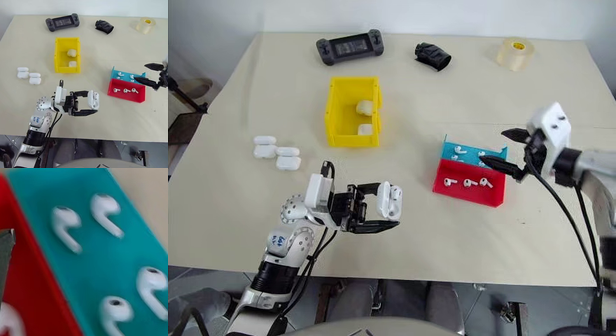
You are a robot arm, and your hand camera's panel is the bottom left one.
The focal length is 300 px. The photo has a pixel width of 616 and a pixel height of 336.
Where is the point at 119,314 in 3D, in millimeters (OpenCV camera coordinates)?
(23, 39, 194)

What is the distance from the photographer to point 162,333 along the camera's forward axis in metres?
0.198

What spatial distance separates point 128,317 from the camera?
19.8 centimetres

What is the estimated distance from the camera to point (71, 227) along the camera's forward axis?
0.230m

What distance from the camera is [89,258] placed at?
222mm

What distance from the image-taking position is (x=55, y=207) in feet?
0.779

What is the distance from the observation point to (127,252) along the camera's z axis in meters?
0.225

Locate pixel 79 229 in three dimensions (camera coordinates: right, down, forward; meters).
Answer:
(-0.003, -0.017, 0.231)

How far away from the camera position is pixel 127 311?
0.197 metres

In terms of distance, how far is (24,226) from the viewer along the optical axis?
0.699 ft

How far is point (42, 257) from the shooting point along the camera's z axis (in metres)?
0.199
